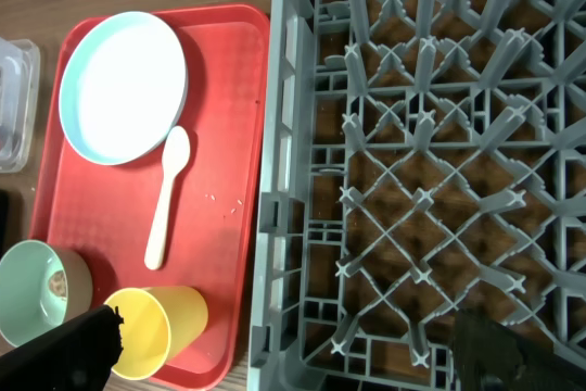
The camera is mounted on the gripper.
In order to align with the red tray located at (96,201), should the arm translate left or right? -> left
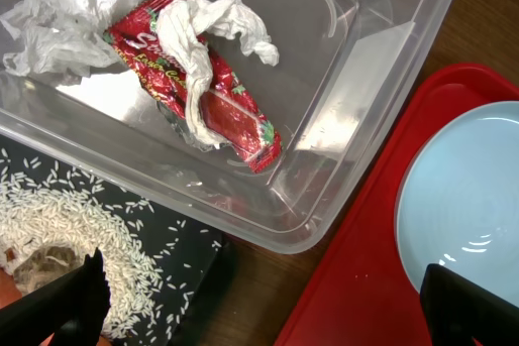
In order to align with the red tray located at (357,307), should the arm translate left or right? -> right
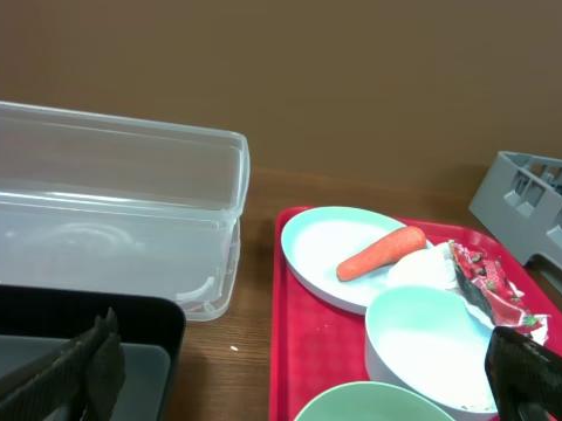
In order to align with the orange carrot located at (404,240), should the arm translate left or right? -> right
